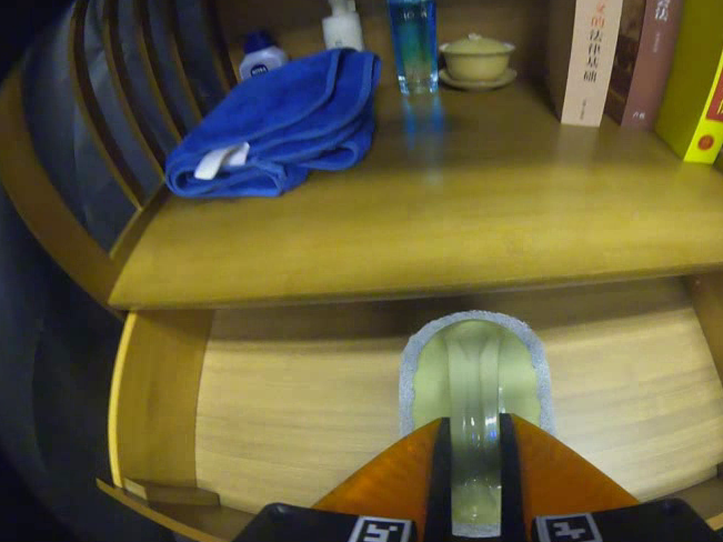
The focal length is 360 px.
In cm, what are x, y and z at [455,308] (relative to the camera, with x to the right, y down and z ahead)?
(8.2, 3.8, 31.1)

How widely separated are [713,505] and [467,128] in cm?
40.2

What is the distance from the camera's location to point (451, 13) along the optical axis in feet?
1.028

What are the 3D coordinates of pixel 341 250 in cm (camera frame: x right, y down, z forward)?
(-1.3, -1.4, 22.1)

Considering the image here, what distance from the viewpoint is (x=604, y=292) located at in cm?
27.8

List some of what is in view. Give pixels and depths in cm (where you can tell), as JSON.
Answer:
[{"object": "blue cap", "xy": [257, 42], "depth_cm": 34.2}, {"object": "white pump bottle", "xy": [339, 19]}, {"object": "slim blue-tinted transparent container", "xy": [412, 32]}, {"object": "pulled-open light wooden drawer", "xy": [283, 410], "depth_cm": 29.3}, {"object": "saucer", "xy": [478, 86], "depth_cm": 32.8}, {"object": "smooth brown wooden countertop", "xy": [461, 221], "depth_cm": 21.4}]

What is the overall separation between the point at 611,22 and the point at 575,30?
1.28 inches

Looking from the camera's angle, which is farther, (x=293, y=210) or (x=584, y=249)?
(x=293, y=210)

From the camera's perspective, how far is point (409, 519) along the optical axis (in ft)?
0.228

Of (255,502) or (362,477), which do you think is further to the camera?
(255,502)

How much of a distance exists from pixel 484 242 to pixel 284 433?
0.790 feet

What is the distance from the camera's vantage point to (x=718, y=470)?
0.140 meters

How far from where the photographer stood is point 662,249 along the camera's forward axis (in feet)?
0.528

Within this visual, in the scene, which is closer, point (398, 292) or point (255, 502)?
point (398, 292)

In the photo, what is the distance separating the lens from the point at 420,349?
171 millimetres

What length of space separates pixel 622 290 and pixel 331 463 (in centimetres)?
31.5

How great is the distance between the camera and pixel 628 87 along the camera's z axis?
0.219m

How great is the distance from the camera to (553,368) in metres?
0.250
